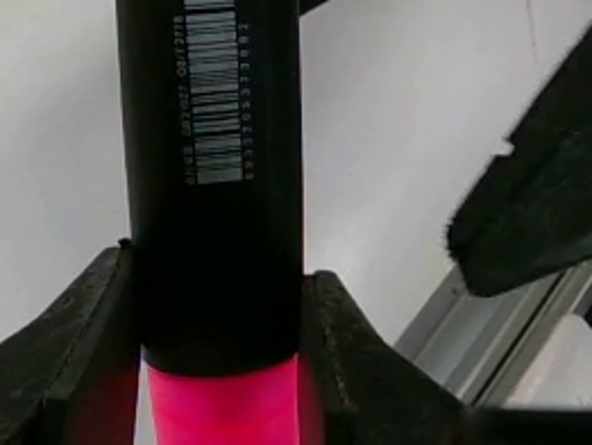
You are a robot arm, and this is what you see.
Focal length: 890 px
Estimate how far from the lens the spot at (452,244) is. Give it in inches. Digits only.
4.2
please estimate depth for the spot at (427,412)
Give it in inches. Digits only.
3.3
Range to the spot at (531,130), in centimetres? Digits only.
9.9
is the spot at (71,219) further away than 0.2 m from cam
Yes.
